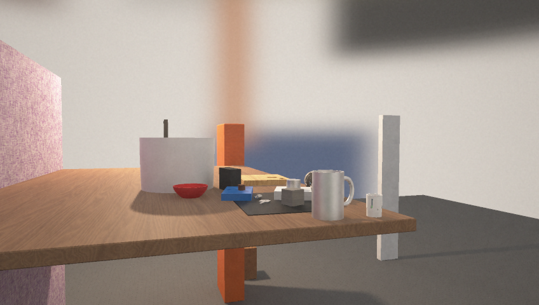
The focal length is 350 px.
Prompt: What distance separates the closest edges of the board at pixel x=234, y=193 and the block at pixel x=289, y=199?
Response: 9.5cm

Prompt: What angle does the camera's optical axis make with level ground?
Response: 2 degrees

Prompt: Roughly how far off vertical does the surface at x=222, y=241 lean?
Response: 0 degrees

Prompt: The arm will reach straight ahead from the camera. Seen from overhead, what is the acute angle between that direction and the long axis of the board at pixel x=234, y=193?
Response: 1 degree

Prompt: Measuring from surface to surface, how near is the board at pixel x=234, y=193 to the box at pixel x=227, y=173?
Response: 2.0cm

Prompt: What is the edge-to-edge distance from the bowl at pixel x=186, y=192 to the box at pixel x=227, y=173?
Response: 9.0cm

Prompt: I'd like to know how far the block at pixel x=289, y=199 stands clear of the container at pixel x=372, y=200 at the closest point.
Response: 16.6cm

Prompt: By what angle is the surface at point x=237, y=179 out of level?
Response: 90 degrees

